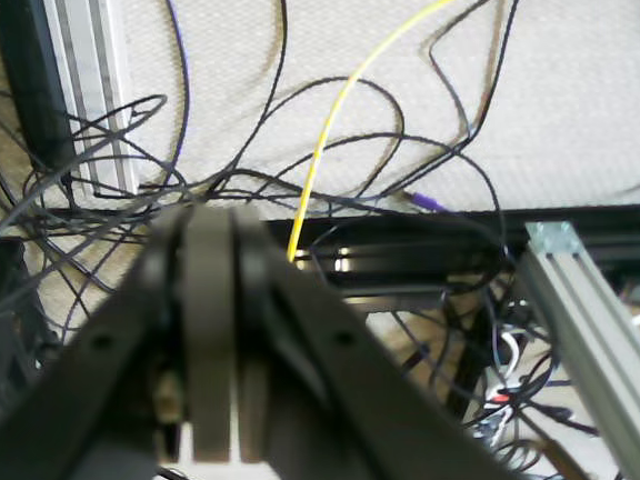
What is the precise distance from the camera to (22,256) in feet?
2.483

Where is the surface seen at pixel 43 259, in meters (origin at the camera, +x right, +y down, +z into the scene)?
(-0.364, 0.025, 0.758)

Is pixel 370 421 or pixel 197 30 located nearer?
pixel 370 421

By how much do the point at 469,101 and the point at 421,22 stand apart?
0.111 metres

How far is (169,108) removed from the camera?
65.2 centimetres

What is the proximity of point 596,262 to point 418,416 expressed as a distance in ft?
2.639

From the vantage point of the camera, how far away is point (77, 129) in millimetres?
626

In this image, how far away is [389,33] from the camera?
63.7cm

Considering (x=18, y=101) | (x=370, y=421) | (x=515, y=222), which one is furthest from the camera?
(x=515, y=222)

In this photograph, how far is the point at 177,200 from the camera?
0.733 meters

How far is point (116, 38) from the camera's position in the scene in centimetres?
58.0

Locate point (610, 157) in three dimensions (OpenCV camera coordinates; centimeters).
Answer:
(33.3, -9.4, 78.4)

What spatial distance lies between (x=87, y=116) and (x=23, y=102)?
0.211 feet

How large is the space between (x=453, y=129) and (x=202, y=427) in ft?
2.189

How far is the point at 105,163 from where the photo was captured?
0.676 metres

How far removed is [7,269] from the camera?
744mm

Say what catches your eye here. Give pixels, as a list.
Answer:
- yellow cable (406,26)

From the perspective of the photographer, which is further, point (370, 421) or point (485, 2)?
point (485, 2)
